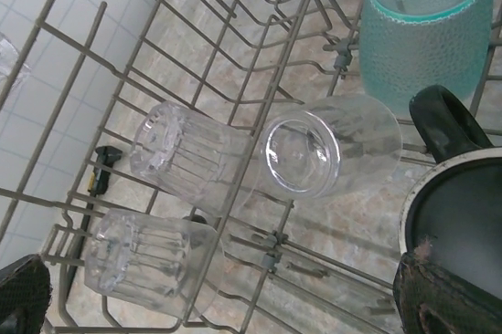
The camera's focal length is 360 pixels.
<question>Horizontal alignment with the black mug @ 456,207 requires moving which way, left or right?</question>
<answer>Right</answer>
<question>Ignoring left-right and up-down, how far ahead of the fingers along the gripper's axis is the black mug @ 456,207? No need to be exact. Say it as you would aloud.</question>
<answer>Fifty-two millimetres</answer>
